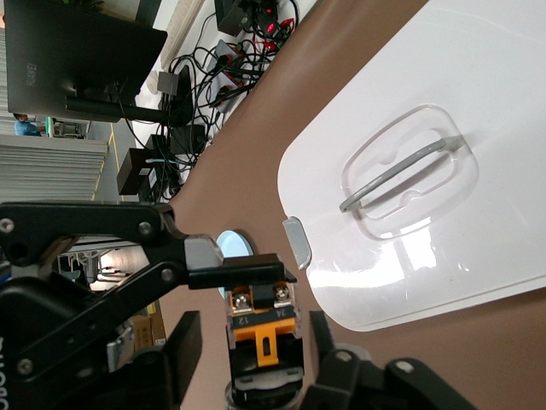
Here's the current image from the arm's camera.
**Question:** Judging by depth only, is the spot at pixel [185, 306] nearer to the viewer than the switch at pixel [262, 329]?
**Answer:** no

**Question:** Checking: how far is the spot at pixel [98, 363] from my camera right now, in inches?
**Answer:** I'd say 5.6 in.

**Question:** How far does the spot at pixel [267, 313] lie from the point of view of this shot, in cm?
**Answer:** Maybe 14.9 cm.

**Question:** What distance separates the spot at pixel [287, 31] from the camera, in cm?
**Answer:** That's 64.6 cm.

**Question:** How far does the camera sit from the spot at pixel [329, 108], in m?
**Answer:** Approximately 0.363 m.

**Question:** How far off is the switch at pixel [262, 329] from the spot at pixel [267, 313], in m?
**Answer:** The distance is about 0.007 m.

